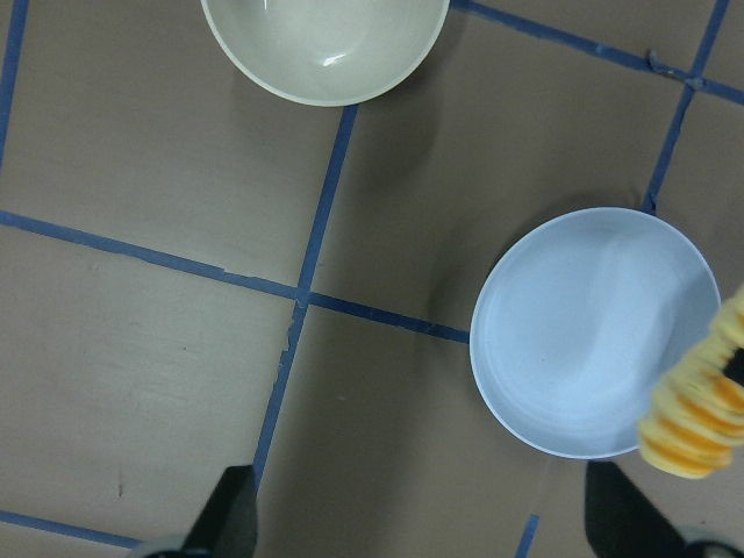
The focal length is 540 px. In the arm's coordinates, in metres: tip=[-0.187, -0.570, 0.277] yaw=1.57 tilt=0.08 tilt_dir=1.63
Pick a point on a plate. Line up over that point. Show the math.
Plate: at (600, 299)
Where the gripper would land: (367, 316)
Offset right in the image ≈ 0.190 m
Offset up in the image ≈ 0.009 m
Image right, in the arm's axes = (cos(yaw), sin(yaw)) = (cos(1.57), sin(1.57)) = (0.001, 1.000)
Image up, in the arm's axes = (-sin(yaw), cos(yaw)) = (-1.000, 0.001)
Move = offset right × image right + offset up × image up = 0.190 × (0.001, 1.000) + 0.009 × (-1.000, 0.001) = (-0.009, 0.190) m
New position = tip + move = (-0.187, -0.570) + (-0.009, 0.190) = (-0.196, -0.380) m
Distance to move = √((-0.009)² + 0.190²) = 0.190 m
Lined up before moving (within 0.02 m)? 0.190 ≥ 0.02, so no
